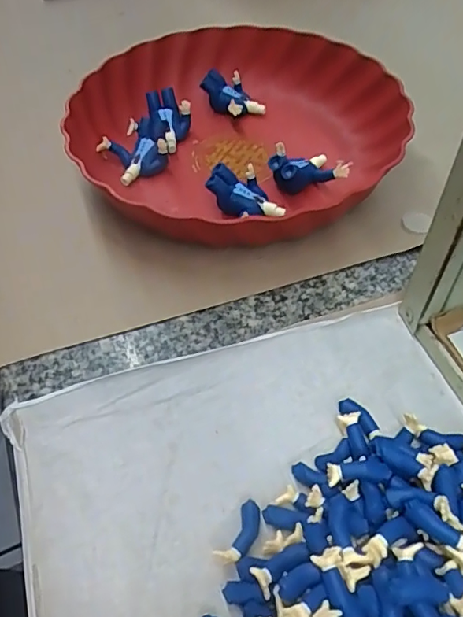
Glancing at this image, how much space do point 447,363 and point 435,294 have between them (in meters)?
0.04

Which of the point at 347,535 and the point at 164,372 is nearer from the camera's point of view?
the point at 347,535

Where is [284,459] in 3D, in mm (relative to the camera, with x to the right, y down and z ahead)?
(27, 76, 260)

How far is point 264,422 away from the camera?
274 millimetres

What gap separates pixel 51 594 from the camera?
0.23 metres

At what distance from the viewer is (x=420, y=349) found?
302 millimetres

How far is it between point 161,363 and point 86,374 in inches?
1.72

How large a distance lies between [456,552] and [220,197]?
0.806 feet

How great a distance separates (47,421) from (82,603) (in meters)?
0.09

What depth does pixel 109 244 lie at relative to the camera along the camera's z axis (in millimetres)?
354

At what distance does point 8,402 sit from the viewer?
0.28 meters

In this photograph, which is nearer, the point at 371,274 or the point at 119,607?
the point at 119,607

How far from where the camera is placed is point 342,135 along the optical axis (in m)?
0.41

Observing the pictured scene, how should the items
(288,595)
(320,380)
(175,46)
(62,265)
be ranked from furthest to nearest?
(175,46) > (62,265) > (320,380) > (288,595)

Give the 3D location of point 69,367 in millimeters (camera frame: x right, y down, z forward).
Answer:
(-93, 33, 294)

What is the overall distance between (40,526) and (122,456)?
4.8 cm

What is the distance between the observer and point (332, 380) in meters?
0.29

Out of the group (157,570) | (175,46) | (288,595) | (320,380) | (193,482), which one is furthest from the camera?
(175,46)

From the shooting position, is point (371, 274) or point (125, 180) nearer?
point (371, 274)

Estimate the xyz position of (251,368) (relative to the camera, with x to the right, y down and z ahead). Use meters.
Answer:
(0.011, 0.034, 0.291)

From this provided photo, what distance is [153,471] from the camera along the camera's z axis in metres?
0.26

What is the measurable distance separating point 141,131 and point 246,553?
0.31m

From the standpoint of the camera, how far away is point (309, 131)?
1.389 ft
